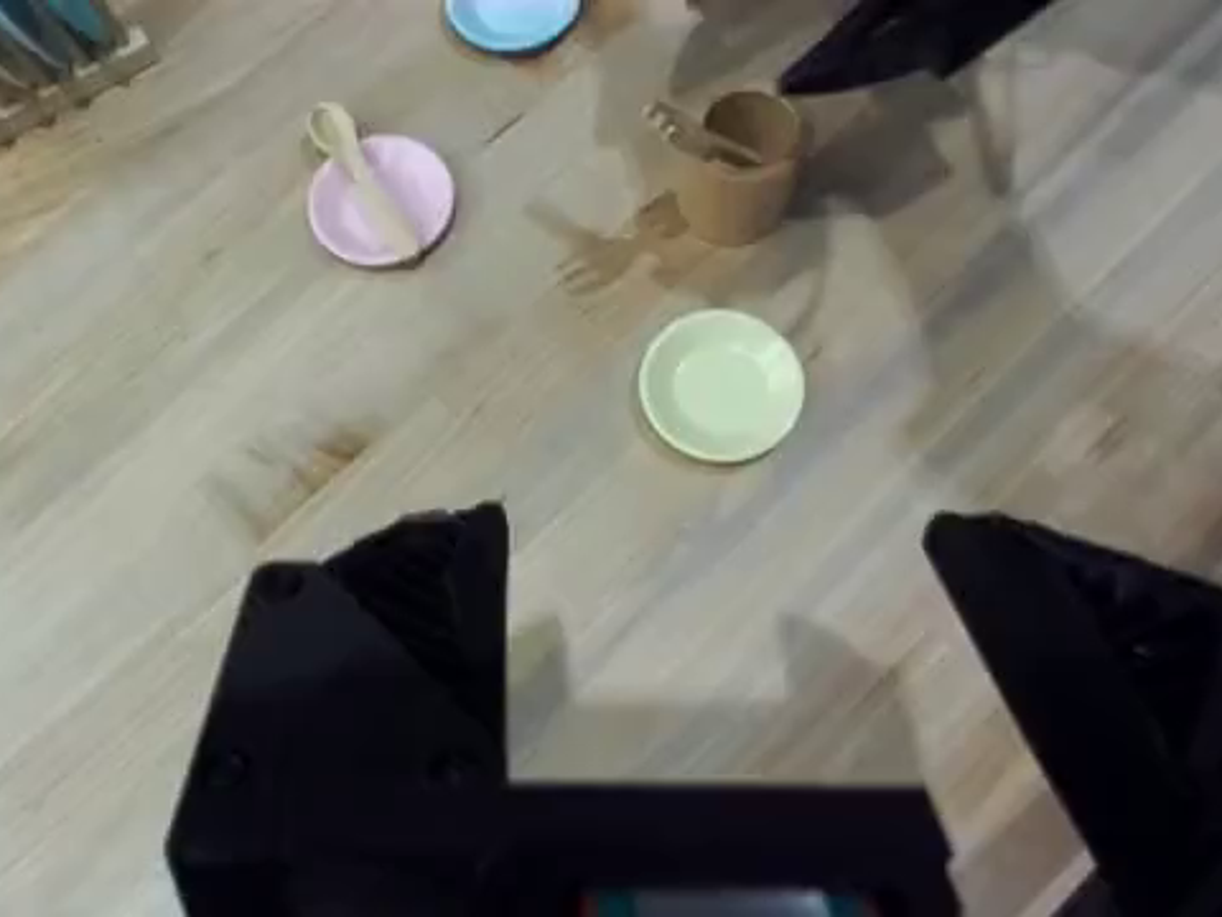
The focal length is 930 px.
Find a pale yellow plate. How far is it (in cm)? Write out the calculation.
Pixel: (724, 378)
Endpoints: (640, 387), (803, 387)
Apparent span = 803 - 640 = 163 px
Real span ~ 7.8 cm
Depth = focal length * real span / apparent span = 930 * 7.8 / 163 = 44.5 cm
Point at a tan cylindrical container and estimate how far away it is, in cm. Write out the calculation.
Pixel: (729, 194)
Endpoints: (675, 149), (793, 183)
Apparent span = sqrt((793 - 675)**2 + (183 - 149)**2) = 123 px
Real span ~ 5.7 cm
Depth = focal length * real span / apparent span = 930 * 5.7 / 123 = 43.1 cm
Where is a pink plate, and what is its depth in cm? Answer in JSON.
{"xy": [411, 169], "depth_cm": 50.4}
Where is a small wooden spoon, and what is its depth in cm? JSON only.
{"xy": [332, 128], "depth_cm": 51.1}
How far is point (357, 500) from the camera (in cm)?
45.9
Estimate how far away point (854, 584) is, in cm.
43.1
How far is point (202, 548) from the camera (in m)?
0.46
